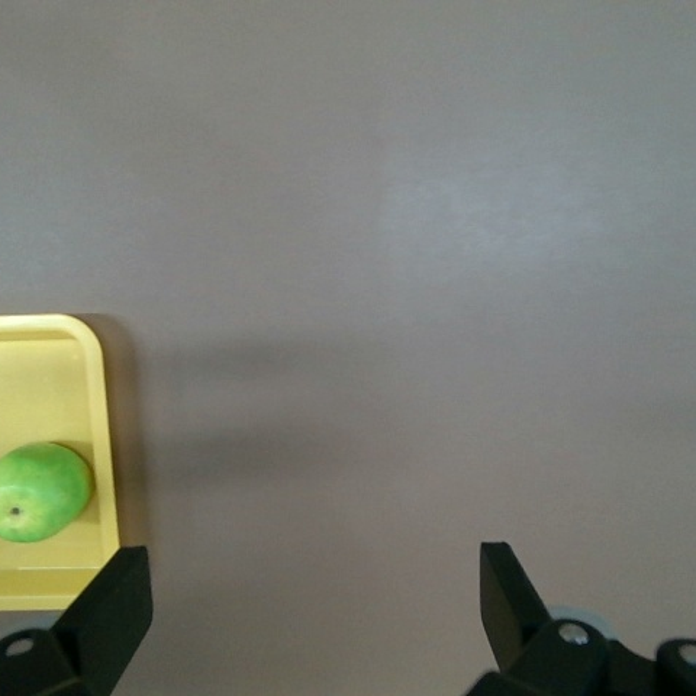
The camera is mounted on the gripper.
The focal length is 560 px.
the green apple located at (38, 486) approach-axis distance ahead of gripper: 27.0cm
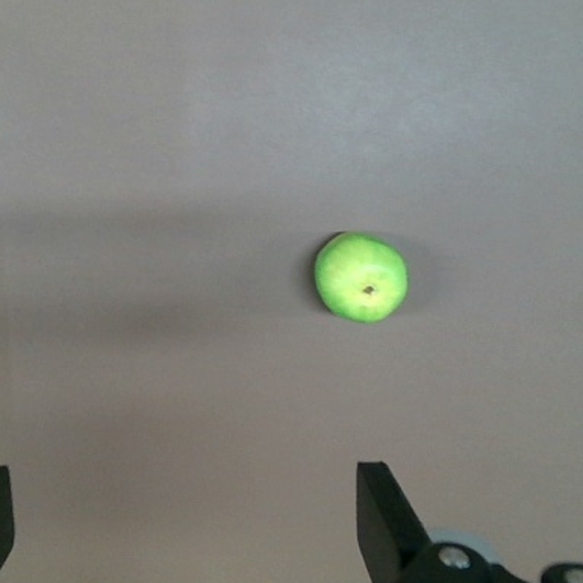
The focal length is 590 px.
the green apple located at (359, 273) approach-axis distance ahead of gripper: 32.7cm
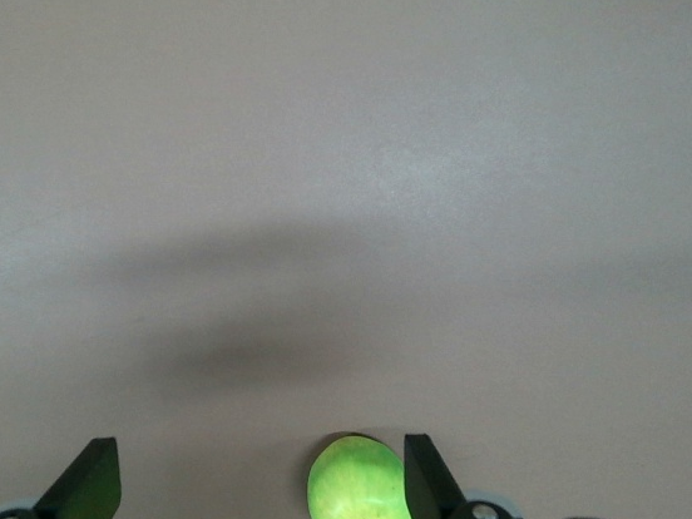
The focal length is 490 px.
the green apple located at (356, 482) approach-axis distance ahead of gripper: 16.4cm
